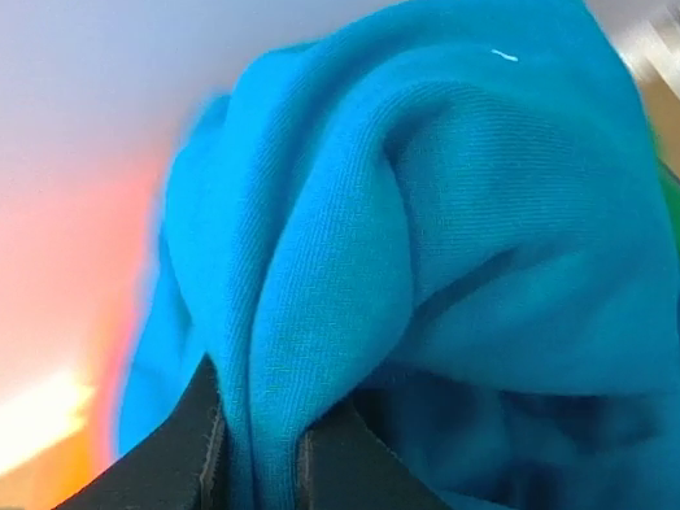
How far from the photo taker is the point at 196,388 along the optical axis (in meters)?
0.12

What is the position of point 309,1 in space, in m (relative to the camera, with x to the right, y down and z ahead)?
(-0.011, -0.085, 0.285)

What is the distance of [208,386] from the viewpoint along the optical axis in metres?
0.12

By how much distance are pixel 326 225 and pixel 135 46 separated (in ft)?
0.62

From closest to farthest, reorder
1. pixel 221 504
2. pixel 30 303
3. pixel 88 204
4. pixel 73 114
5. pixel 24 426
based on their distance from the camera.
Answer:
pixel 221 504 → pixel 73 114 → pixel 88 204 → pixel 30 303 → pixel 24 426

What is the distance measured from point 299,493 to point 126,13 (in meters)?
0.21

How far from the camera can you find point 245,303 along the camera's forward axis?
0.371ft

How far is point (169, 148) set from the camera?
0.32 meters

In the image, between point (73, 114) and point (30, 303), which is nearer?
point (73, 114)

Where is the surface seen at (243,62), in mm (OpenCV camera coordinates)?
(-34, -68, 298)

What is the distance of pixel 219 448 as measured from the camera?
0.10 m

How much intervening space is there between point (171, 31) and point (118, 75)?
24 mm

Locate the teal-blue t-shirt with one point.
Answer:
[412, 252]

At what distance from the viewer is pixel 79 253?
35.6cm

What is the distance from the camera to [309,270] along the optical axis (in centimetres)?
10.8

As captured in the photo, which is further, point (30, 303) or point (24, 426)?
point (24, 426)

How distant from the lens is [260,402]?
10.6 cm
